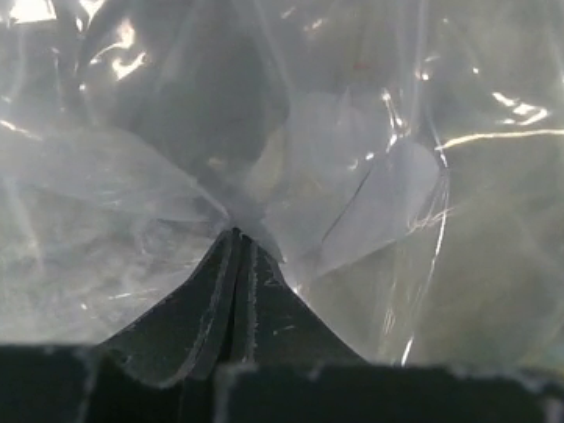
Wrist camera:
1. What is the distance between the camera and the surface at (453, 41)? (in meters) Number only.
0.130
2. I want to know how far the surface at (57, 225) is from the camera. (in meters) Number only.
0.145
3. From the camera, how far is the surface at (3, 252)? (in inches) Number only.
5.8
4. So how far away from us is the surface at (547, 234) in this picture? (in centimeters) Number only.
16.3
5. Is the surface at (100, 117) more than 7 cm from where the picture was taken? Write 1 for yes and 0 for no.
1
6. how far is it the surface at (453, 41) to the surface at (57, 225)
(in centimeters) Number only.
10.0
